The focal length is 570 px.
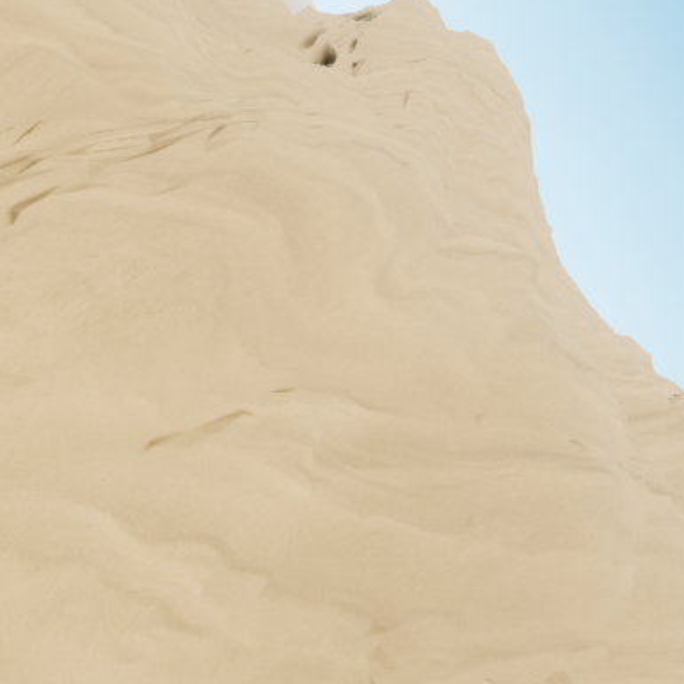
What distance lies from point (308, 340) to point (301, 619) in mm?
4313

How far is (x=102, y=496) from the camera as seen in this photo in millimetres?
7376

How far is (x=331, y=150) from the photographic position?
8489 millimetres

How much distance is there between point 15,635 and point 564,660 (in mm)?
10083

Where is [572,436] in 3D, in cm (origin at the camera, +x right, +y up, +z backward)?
(474, -186, -1254)

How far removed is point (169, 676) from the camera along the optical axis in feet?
26.4

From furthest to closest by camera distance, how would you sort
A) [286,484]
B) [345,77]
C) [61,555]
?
[345,77]
[286,484]
[61,555]

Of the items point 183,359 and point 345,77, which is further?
point 345,77

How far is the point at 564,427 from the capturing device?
492 inches

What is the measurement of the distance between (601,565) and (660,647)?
2.88 meters

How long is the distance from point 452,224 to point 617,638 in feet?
30.5

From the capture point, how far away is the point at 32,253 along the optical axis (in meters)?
6.63

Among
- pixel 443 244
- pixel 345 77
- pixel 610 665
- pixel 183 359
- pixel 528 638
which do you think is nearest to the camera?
pixel 183 359

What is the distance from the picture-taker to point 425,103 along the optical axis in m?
16.9

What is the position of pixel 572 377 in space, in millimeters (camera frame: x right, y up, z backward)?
(5020, -685, -13105)

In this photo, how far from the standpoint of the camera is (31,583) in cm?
695

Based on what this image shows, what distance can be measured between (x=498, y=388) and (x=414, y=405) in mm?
2138

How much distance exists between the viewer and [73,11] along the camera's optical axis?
1048 cm

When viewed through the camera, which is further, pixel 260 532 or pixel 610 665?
pixel 610 665

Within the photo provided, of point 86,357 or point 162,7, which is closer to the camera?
point 86,357

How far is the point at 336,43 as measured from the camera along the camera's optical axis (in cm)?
1978

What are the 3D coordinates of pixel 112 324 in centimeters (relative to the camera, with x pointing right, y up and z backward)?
(-306, 26, -737)

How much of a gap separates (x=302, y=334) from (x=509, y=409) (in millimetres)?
4996
